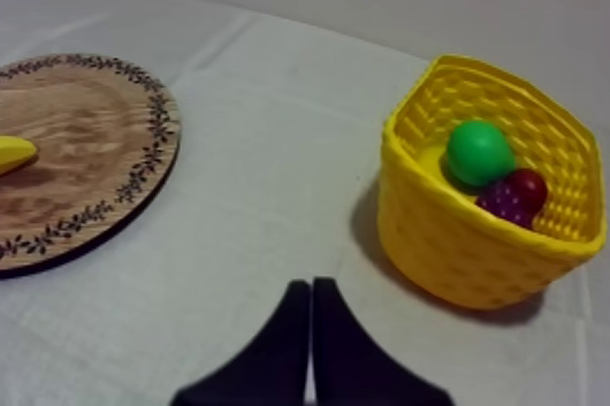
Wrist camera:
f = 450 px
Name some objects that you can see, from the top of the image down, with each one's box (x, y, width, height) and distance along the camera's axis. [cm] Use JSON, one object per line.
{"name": "yellow woven basket", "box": [378, 56, 229, 253], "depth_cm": 28.5}
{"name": "green ball", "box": [441, 121, 73, 65], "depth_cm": 40.4}
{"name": "dark red ball", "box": [504, 168, 44, 46], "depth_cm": 38.4}
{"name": "purple grape bunch", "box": [475, 181, 59, 49], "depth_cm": 36.1}

